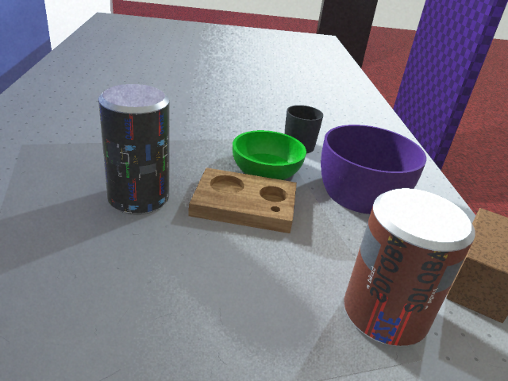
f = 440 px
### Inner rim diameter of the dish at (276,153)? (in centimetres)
8.7 centimeters

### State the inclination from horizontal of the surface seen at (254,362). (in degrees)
0°

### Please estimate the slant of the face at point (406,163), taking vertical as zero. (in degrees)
8°

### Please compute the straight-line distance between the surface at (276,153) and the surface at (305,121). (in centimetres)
5.9 centimeters

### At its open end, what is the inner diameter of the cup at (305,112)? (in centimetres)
4.8 centimeters

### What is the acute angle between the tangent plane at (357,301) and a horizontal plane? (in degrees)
90°

